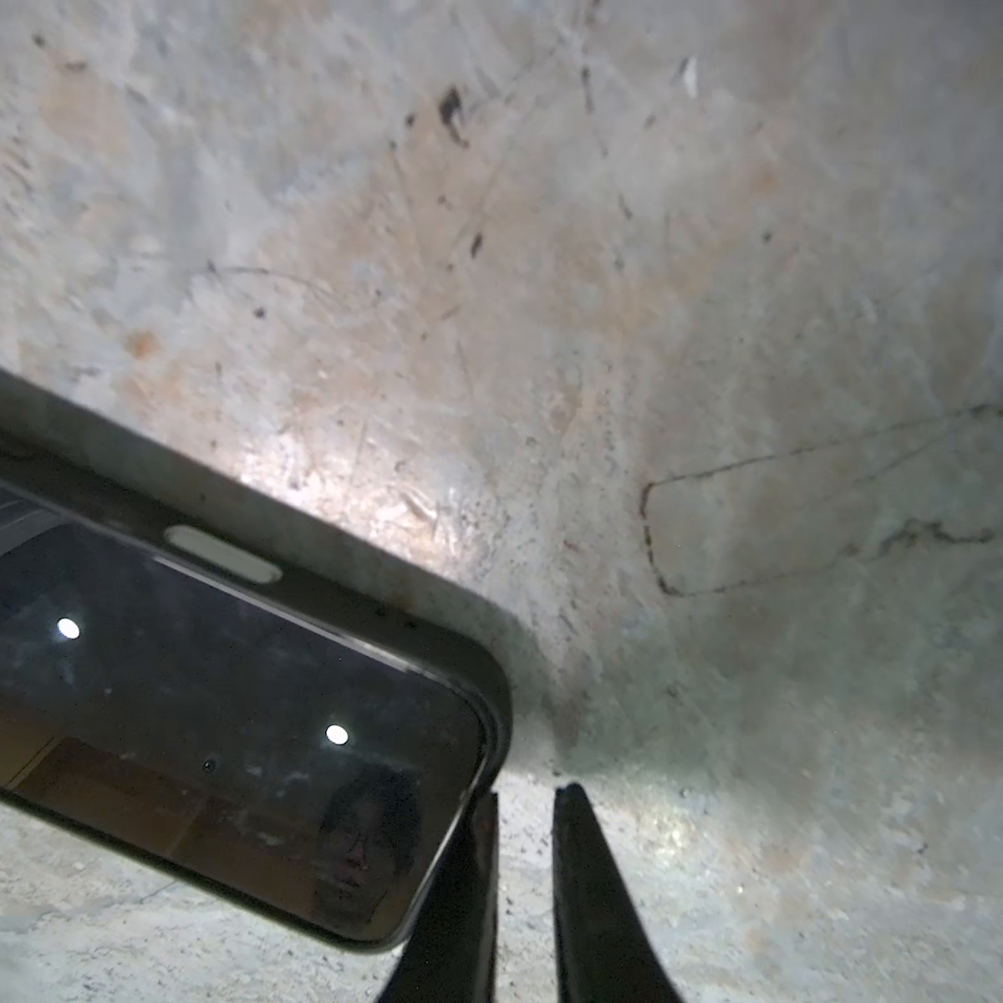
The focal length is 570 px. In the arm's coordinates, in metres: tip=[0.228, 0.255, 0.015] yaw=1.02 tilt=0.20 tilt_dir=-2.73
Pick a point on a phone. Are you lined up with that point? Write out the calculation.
Phone: at (148, 694)
Going straight down, the gripper lands at: (525, 766)
Gap right in the picture ≈ -0.069 m
Gap up in the picture ≈ 0.011 m
Picture right, in the arm's axes = (cos(yaw), sin(yaw)) = (cos(1.02), sin(1.02)) = (0.523, 0.852)
Picture up, in the arm's axes = (-sin(yaw), cos(yaw)) = (-0.852, 0.523)
Move = gap right × picture right + gap up × picture up = -0.069 × (0.523, 0.852) + 0.011 × (-0.852, 0.523) = (-0.045, -0.053) m
Goal = tip + move = (0.228, 0.255) + (-0.045, -0.053) = (0.183, 0.202) m
Length of the move = √((-0.045)² + (-0.053)²) = 0.070 m
Lined up (within 0.02 m)? 0.070 ≥ 0.02, so no
